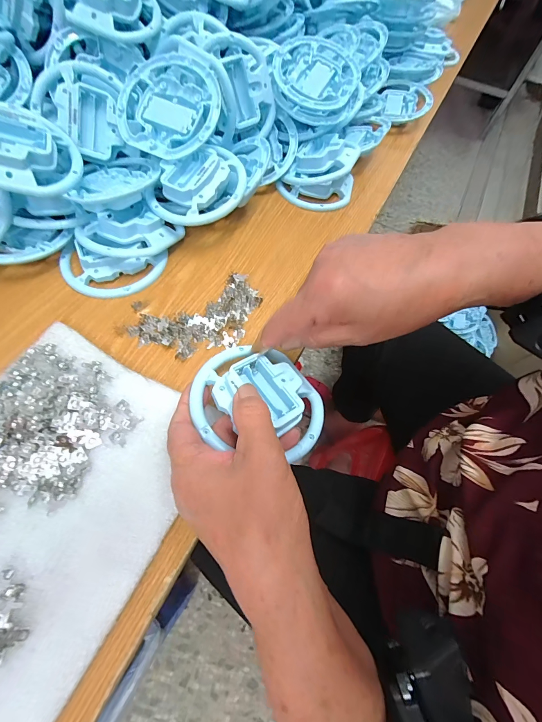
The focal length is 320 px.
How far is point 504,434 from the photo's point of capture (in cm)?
25.1

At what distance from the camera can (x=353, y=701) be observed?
150mm

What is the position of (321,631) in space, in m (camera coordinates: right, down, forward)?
(0.024, 0.129, 0.151)

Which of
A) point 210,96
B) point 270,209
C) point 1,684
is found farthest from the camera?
point 270,209

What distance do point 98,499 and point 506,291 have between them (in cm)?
30.6

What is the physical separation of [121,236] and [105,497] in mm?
237

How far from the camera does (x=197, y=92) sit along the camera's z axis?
31.7 centimetres

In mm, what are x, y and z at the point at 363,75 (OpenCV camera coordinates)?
(134, -412, 454)

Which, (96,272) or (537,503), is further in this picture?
(96,272)

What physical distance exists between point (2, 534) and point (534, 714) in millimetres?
315

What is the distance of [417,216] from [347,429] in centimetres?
128.7

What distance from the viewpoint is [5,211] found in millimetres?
291

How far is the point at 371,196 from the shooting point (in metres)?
0.42

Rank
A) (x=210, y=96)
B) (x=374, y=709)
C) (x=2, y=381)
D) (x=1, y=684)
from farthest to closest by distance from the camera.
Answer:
1. (x=210, y=96)
2. (x=2, y=381)
3. (x=1, y=684)
4. (x=374, y=709)

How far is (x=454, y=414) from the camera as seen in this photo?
14.02 inches

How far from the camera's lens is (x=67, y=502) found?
220 mm

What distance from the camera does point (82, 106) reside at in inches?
12.45

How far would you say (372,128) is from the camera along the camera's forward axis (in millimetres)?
428

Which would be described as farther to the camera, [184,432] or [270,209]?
[270,209]

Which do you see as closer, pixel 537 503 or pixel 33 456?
pixel 537 503

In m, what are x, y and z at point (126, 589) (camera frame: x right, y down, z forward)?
(-0.093, 0.147, 0.202)

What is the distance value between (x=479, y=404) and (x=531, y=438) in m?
0.14

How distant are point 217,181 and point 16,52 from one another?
8.96 inches
